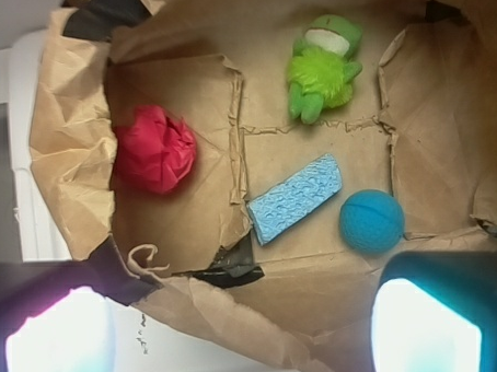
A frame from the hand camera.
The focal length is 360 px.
**How wide is the teal ball, for grasping purposes?
A. 2.6 centimetres B. 5.6 centimetres C. 8.3 centimetres D. 3.8 centimetres**
D

**How wide is the blue sponge, for grasping purposes?
A. 2.7 centimetres B. 1.4 centimetres**
A

**I need to know which is nearer the camera, the teal ball or the crumpled paper bag.
A. the crumpled paper bag B. the teal ball**
A

**Can you tell how far the blue sponge is from the camera?
A. 91.5 centimetres B. 180.7 centimetres C. 23.5 centimetres D. 46.3 centimetres**
C

**What distance separates the crumpled paper bag seen at column 84, row 108 from the teal ball seen at column 371, row 221?
A. 8.3 centimetres B. 4.0 centimetres C. 1.9 centimetres D. 17.4 centimetres**
D

**Tell me the actual length of the blue sponge.
A. 6.7 centimetres B. 3.8 centimetres**
A

